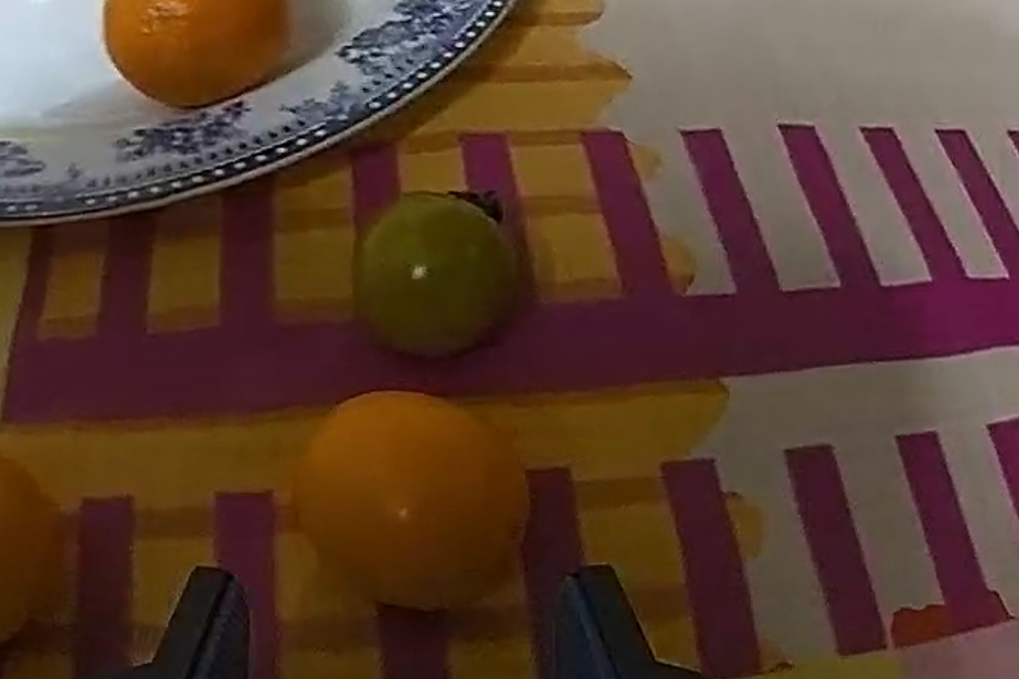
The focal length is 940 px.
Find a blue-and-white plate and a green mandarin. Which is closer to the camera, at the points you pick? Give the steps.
Blue-and-white plate: at (481, 9), depth ≈ 20.6 cm
Green mandarin: at (435, 273), depth ≈ 15.7 cm
Compare the depths: 15.7 < 20.6
Closer to the camera: green mandarin
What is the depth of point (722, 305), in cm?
17.5
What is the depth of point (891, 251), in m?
0.181
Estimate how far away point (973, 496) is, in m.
0.151
